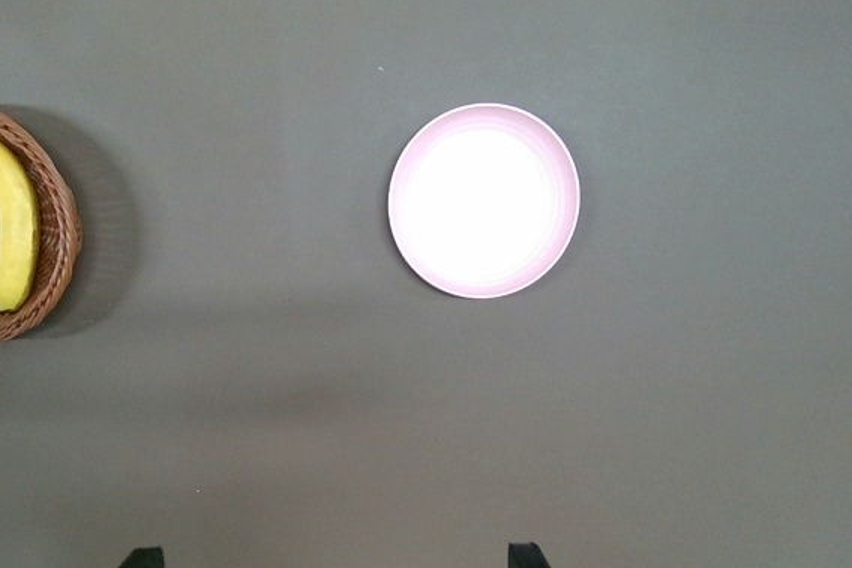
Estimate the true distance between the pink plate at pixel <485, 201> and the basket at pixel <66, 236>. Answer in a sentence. They're about 0.426m apart.
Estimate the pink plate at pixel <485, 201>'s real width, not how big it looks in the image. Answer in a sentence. It measures about 0.199m.
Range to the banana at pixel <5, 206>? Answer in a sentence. Its depth is about 0.572m.
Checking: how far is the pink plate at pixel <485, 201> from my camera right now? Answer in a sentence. It's 0.611m away.
